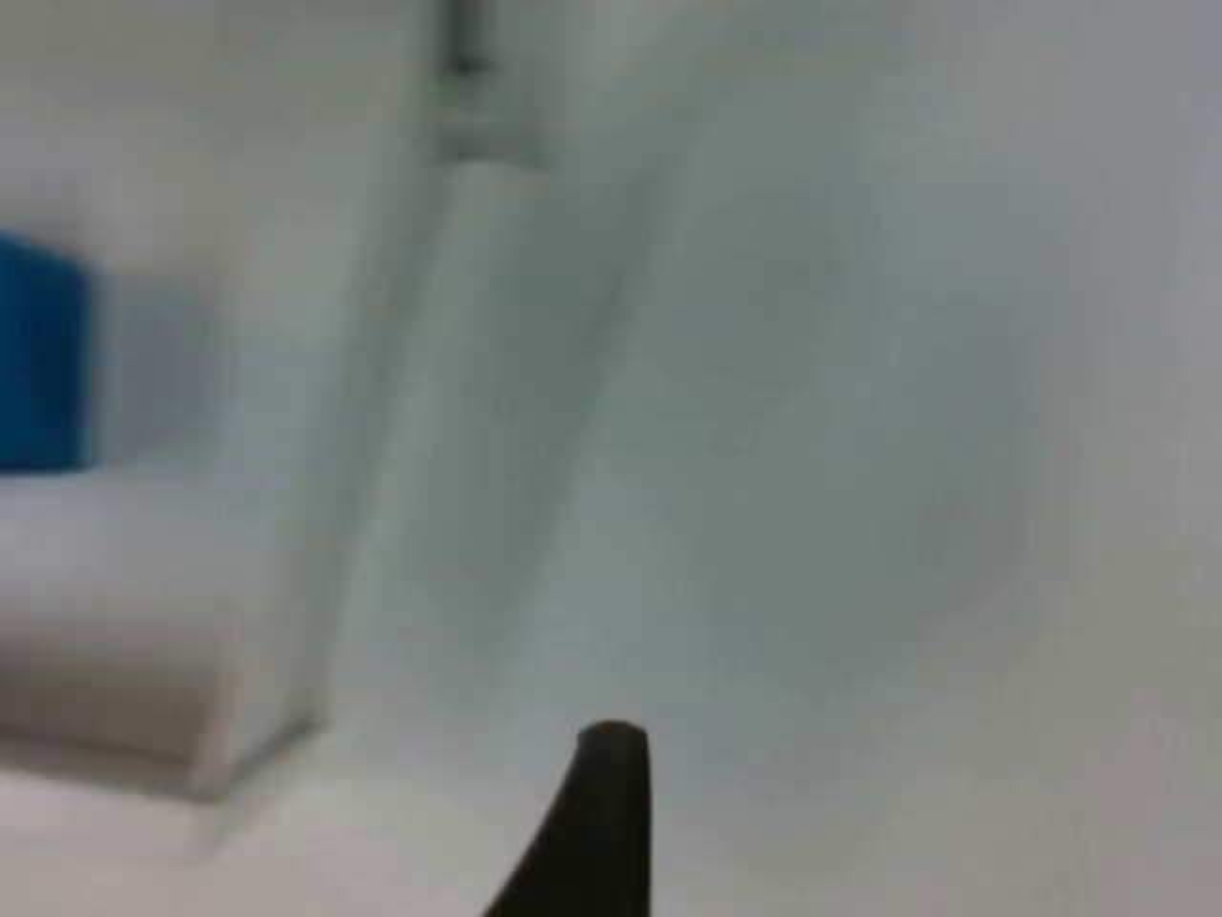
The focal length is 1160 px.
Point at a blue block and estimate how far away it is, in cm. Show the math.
Pixel: (44, 287)
Endpoints: (45, 251), (45, 472)
Span in pixels = 472 - 251 = 221 px
True span ~ 5.5 cm
Distance = focal length * true span / span in pixels = 1160 * 5.5 / 221 = 28.9 cm
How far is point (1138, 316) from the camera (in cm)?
30.7
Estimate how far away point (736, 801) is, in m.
0.293
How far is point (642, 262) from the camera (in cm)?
30.7
